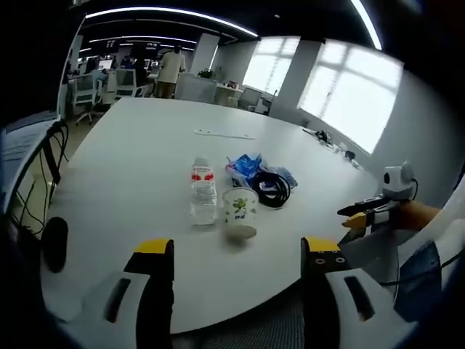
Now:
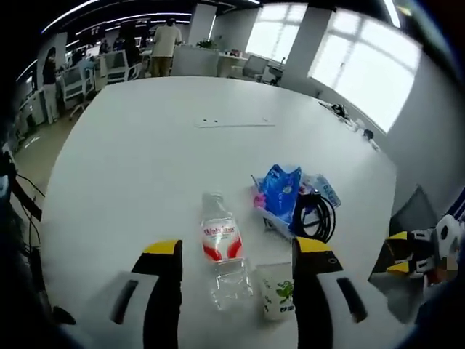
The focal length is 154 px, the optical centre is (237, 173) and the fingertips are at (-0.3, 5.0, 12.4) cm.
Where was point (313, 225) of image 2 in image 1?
[272, 195]
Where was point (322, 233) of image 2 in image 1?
[280, 198]
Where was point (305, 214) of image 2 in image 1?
[265, 186]
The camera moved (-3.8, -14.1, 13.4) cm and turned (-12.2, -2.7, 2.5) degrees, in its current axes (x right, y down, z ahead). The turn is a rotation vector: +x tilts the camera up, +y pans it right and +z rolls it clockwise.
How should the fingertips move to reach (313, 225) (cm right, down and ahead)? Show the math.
In image 1: (272, 195)
Lens distortion: too large to triangulate
Depth by eye: about 27.7 cm
Right of the camera: about 15.7 cm
Down from the camera: about 10.8 cm
From the fingertips = (right, down, depth) - fingertips = (15.7, 10.8, 27.7) - (-0.3, 5.0, 12.4) = (16.0, 5.8, 15.3) cm
Between the fingers? no
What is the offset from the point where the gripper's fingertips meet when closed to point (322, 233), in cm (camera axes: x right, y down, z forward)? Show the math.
In image 1: (280, 198)
Lens distortion: too large to triangulate
Depth by eye: about 25.9 cm
Right of the camera: about 17.3 cm
Down from the camera: about 12.1 cm
From the fingertips = (right, down, depth) - fingertips = (17.3, 12.1, 25.9) - (-0.3, 5.0, 12.4) = (17.6, 7.1, 13.5) cm
Between the fingers? no
